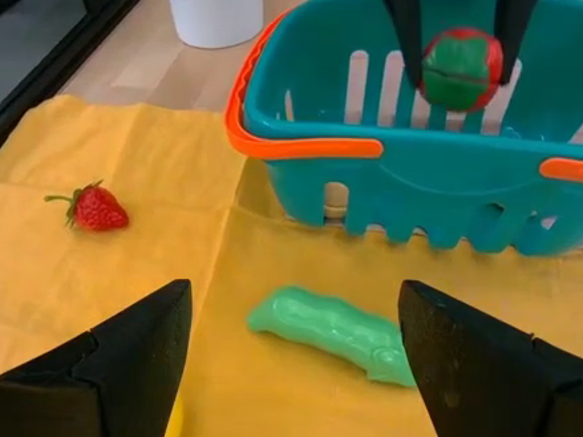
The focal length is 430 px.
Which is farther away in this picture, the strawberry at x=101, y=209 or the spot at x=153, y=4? the spot at x=153, y=4
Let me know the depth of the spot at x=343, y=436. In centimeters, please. approx. 20.1 cm
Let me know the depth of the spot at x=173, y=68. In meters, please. approx. 0.421 m
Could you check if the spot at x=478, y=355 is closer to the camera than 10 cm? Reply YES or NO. YES
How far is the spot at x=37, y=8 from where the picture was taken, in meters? approx. 2.385 m
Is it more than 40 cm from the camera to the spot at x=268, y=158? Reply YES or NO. NO
